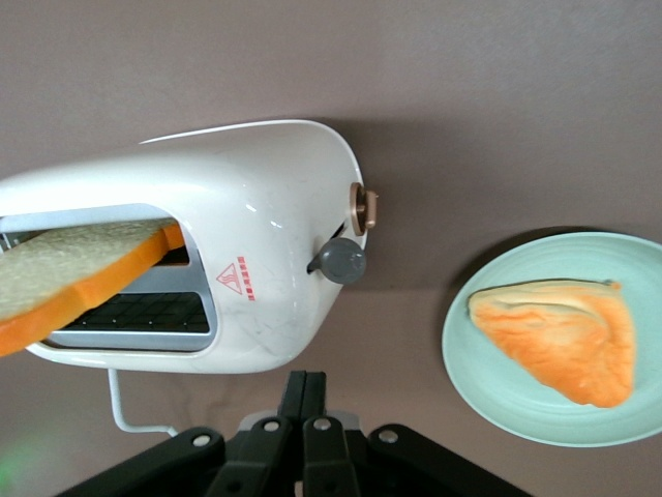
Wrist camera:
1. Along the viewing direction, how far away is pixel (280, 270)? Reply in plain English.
I'd say 7.5 inches.
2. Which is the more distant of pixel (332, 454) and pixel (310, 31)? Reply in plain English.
Pixel (310, 31) is further.
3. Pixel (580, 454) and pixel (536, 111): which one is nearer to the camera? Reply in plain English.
The closer one is pixel (536, 111).
